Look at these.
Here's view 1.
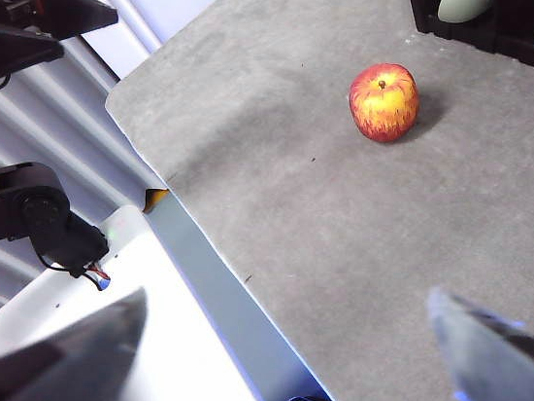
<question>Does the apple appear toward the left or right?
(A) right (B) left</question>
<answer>(A)</answer>
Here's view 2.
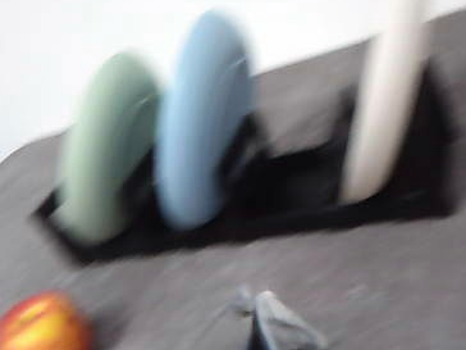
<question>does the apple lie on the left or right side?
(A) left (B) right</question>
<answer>(A)</answer>
